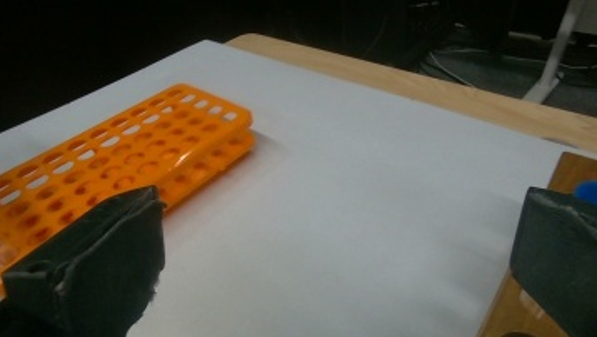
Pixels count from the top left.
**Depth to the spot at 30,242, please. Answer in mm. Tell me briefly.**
Along the camera's viewing axis, the spot at 30,242 is 254 mm out.

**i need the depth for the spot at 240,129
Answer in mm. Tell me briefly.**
The spot at 240,129 is at a depth of 344 mm.

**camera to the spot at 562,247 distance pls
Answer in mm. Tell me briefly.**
Looking through the camera, the spot at 562,247 is about 70 mm away.

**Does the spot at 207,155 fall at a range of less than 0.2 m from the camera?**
no

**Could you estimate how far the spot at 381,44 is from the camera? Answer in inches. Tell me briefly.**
The estimated depth of the spot at 381,44 from the camera is 61.5 in.

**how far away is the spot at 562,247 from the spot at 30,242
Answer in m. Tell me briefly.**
Between the spot at 30,242 and the spot at 562,247, the distance is 0.306 m.

